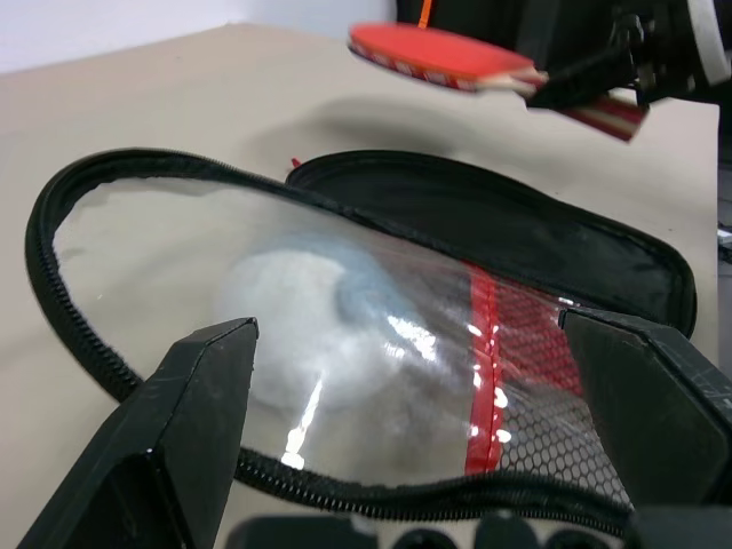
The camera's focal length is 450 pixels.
What depth would a depth sensor at the camera report for point (551, 285), in meters? Answer: 0.247m
Which is farther out, point (605, 61) or point (646, 418)? Answer: point (605, 61)
Quick one: depth of point (705, 387), in meters? Answer: 0.064m
I'd like the distance from the camera to point (713, 313). Report lengths in meters. Answer: 0.249m
Range to point (681, 62), in meters? Answer: 0.233m
what is distance between point (681, 62) and point (646, 418)
Report lengths in meters. Answer: 0.242m
